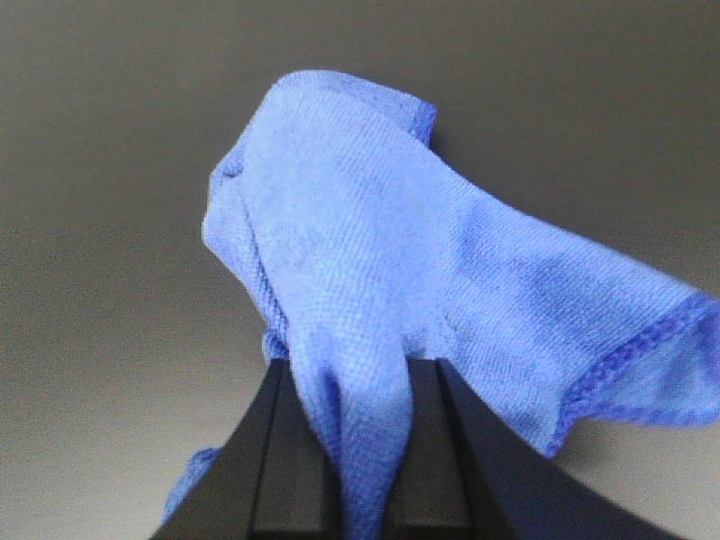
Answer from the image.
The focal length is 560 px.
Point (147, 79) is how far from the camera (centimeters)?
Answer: 21 centimeters
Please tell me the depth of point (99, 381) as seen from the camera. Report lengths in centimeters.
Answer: 19 centimeters
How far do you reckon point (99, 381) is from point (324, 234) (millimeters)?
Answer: 122 millimeters
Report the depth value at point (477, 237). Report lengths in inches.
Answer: 6 inches
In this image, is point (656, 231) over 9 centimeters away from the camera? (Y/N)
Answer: Y
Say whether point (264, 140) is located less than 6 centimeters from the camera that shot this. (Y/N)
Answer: N
